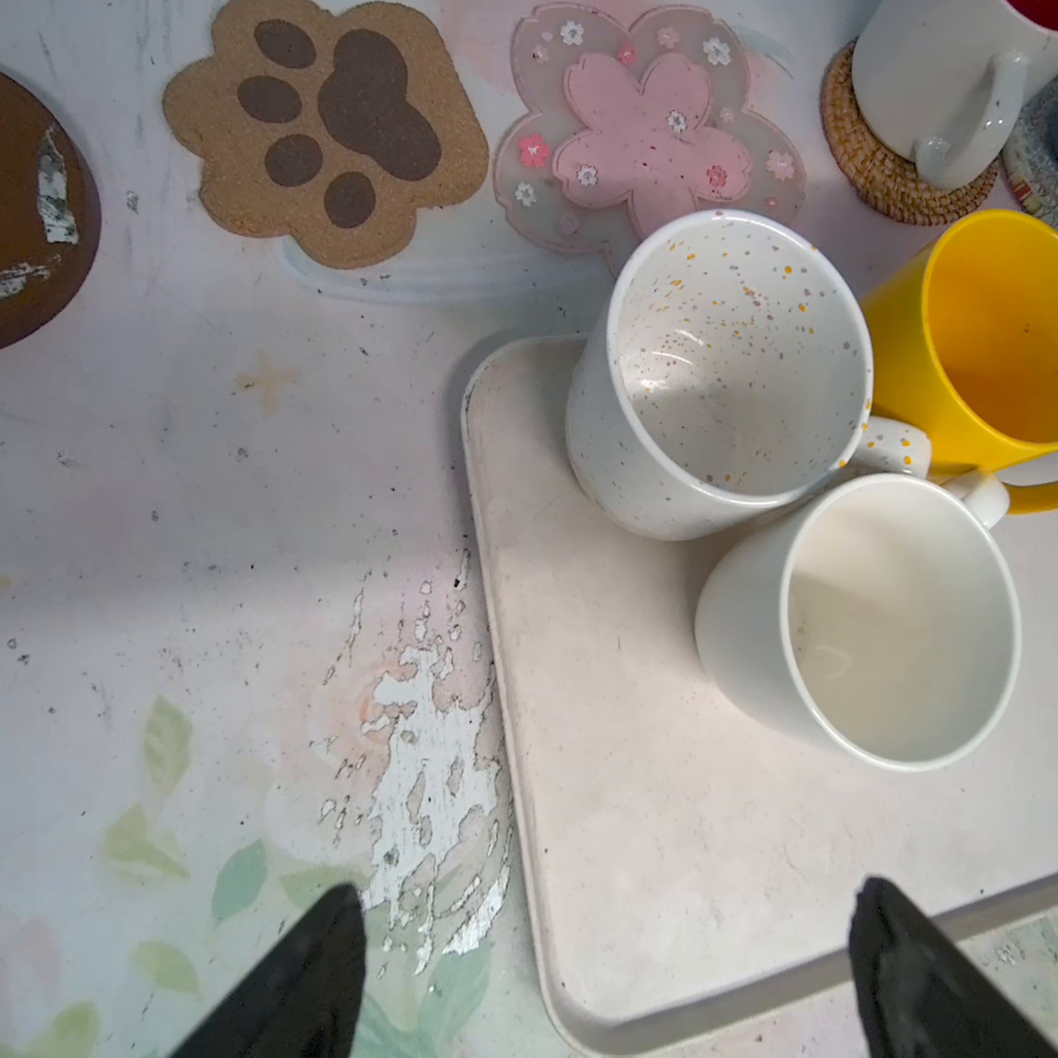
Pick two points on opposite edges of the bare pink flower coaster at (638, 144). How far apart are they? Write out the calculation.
True span ≈ 14.3 cm
Edge pixels: (506, 137), (787, 139)
Apparent span = sqrt((787 - 506)^2 + (139 - 137)^2) = 281 px
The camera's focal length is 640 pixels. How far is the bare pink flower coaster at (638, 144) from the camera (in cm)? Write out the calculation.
Depth = focal length * true span / apparent span = 640 * 14.3 / 281 = 32.6 cm
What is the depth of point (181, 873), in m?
0.225
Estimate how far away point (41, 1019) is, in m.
0.210
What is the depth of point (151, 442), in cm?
24.1
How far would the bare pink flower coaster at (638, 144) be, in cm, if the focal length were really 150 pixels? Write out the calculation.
Depth = focal length * true span / apparent span = 150 * 14.3 / 281 = 7.6 cm
